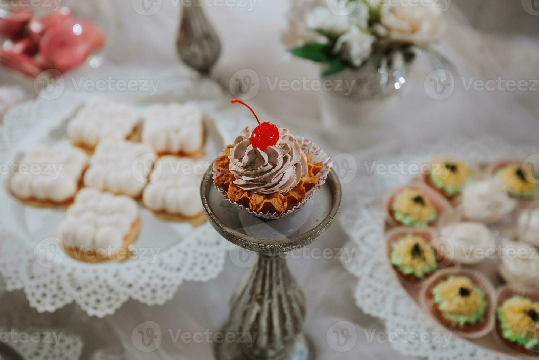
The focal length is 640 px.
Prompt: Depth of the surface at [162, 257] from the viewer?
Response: From where the picture was taken, the surface at [162, 257] is about 486 mm away.

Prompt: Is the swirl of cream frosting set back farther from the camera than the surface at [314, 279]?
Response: No

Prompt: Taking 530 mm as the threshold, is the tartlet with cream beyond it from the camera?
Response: No

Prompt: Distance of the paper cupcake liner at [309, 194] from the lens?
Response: The paper cupcake liner at [309, 194] is at a depth of 353 mm.

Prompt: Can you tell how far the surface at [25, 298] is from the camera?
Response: In this image, the depth of the surface at [25, 298] is roughly 478 mm.

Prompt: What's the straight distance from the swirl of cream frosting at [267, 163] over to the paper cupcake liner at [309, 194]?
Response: The distance from the swirl of cream frosting at [267, 163] to the paper cupcake liner at [309, 194] is 30 mm.

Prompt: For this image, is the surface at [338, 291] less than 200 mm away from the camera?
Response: No

